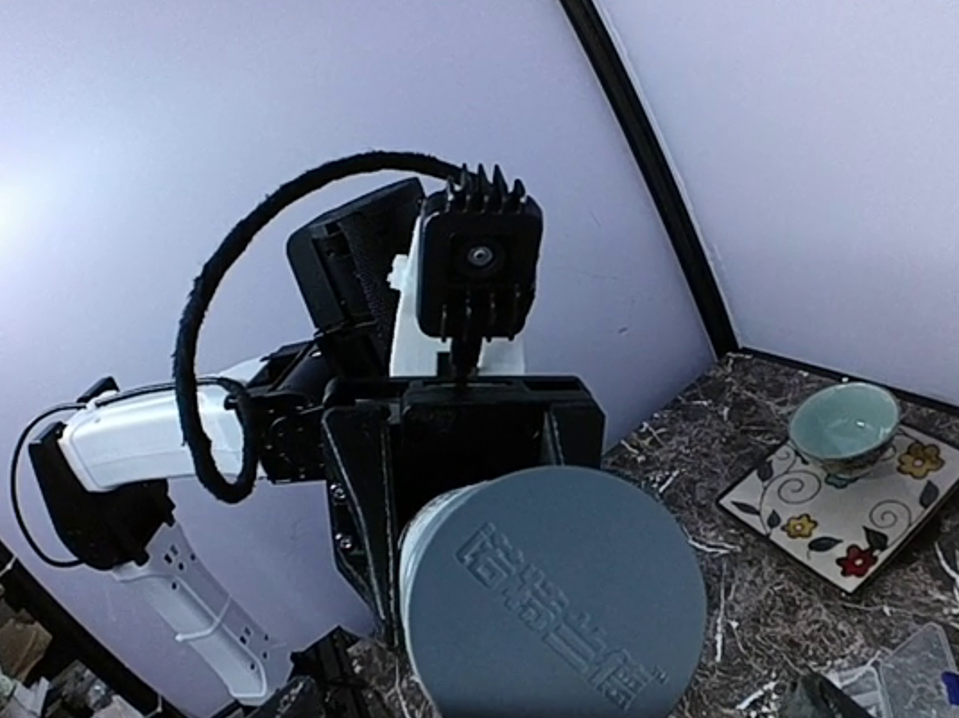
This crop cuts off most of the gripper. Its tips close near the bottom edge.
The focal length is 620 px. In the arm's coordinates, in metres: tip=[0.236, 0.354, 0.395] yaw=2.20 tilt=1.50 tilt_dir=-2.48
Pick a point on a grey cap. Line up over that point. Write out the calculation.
Grey cap: pixel (554, 604)
Spot straight below the gripper: (557, 715)
Offset right in the picture ≈ 0.007 m
Offset up in the picture ≈ 0.011 m
Picture right, in the arm's axes = (cos(yaw), sin(yaw)) = (cos(2.20), sin(2.20)) = (-0.589, 0.808)
Picture up, in the arm's axes = (-sin(yaw), cos(yaw)) = (-0.808, -0.589)
Move = offset right × picture right + offset up × picture up = 0.007 × (-0.589, 0.808) + 0.011 × (-0.808, -0.589) = (-0.013, -0.001) m
New position = tip + move = (0.236, 0.354) + (-0.013, -0.001) = (0.223, 0.353) m
Length of the move = √((-0.013)² + (-0.001)²) = 0.013 m
Lined up before moving (within 0.02 m)? 0.013 < 0.02, so yes
